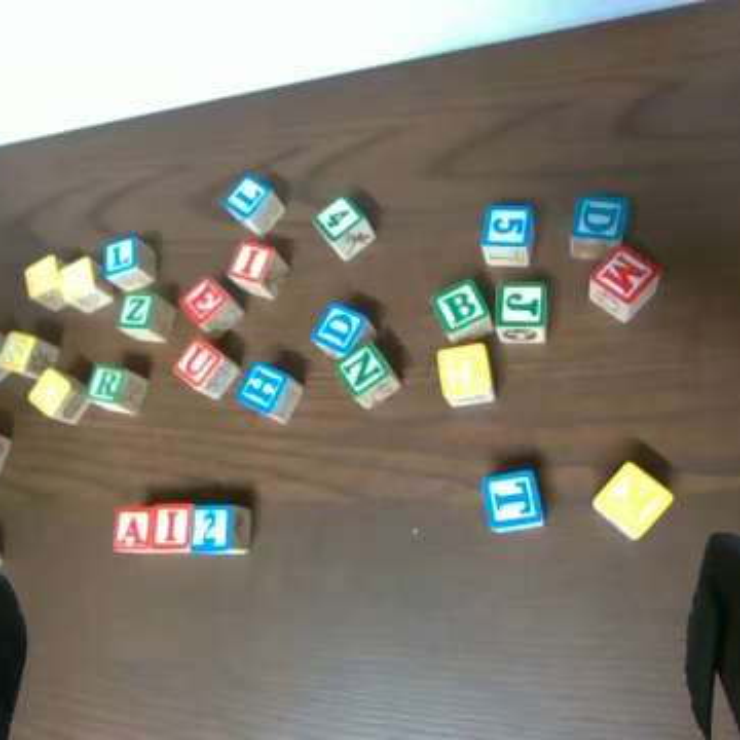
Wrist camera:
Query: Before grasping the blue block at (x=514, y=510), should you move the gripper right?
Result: Yes.
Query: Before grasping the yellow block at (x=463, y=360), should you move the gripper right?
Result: Yes.
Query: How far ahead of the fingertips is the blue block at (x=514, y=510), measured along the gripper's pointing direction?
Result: 24.2 centimetres.
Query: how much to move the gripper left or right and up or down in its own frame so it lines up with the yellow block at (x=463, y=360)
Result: Right by 7.7 centimetres and down by 9.8 centimetres.
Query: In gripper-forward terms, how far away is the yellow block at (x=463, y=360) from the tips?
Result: 30.9 centimetres.
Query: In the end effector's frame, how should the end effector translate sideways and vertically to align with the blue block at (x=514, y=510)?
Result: Right by 10.0 centimetres and down by 16.1 centimetres.
